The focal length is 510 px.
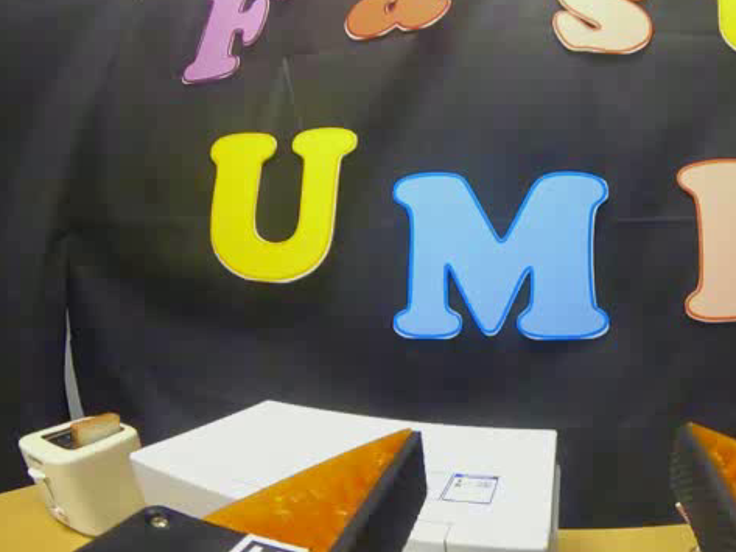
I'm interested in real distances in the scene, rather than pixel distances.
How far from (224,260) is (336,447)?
521 mm

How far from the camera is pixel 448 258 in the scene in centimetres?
76.9

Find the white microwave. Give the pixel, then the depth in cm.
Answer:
(483, 543), 31.8 cm

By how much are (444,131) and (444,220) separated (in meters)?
0.166

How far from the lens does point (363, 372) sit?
82.9 cm

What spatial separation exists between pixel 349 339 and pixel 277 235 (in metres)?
0.244

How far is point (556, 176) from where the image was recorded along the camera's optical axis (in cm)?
70.6

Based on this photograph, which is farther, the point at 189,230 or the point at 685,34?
the point at 189,230

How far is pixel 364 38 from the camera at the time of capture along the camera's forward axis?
2.842 feet

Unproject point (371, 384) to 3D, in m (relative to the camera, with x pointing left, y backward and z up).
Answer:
(0.003, -0.824, -0.202)

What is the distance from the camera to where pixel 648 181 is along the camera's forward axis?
2.134 feet

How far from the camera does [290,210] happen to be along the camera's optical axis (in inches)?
35.25

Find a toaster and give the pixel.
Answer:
[77, 475]

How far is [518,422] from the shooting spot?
2.375 feet

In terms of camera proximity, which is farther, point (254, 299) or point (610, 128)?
point (254, 299)

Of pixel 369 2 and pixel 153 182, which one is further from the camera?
pixel 153 182

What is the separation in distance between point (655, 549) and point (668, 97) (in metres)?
0.799

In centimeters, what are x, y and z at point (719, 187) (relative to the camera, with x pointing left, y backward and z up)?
(-50.4, -60.2, 14.7)

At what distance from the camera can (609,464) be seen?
26.17 inches
